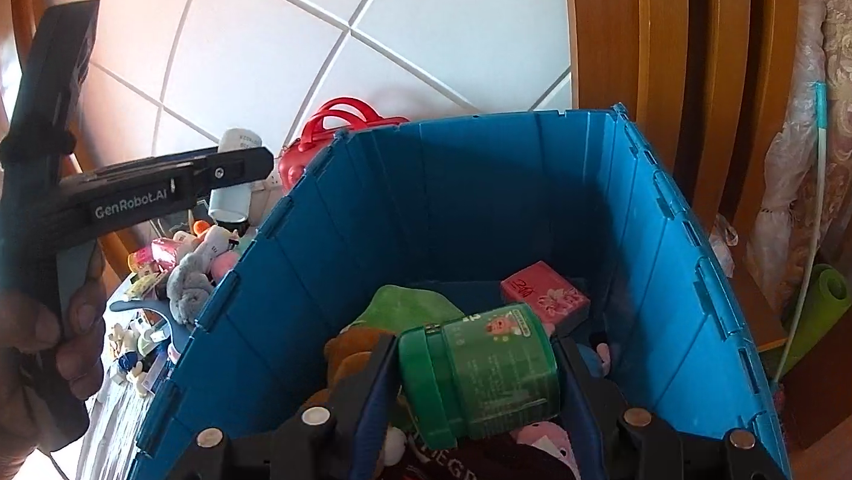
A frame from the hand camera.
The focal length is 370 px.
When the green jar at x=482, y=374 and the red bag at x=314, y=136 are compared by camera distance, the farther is the red bag.
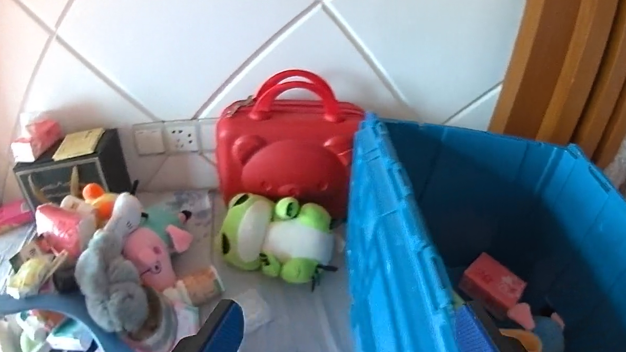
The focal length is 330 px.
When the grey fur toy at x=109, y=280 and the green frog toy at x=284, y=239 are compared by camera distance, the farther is the green frog toy.
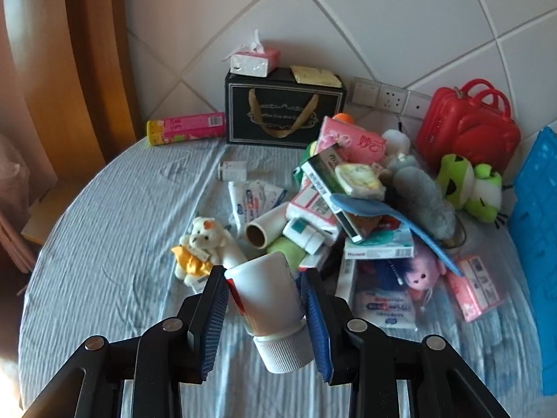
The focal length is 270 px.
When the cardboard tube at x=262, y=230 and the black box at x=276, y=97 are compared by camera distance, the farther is the black box.
